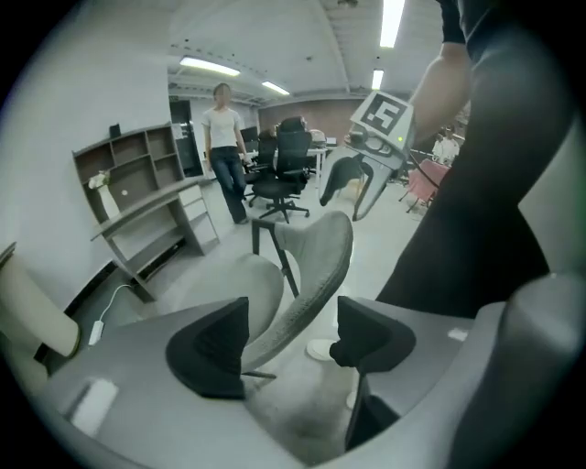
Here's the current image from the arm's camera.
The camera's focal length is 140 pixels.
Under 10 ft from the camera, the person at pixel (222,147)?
yes
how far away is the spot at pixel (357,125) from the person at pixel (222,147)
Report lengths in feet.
6.2
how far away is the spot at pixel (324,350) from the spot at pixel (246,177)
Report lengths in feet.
7.9
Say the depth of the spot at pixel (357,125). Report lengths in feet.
0.6
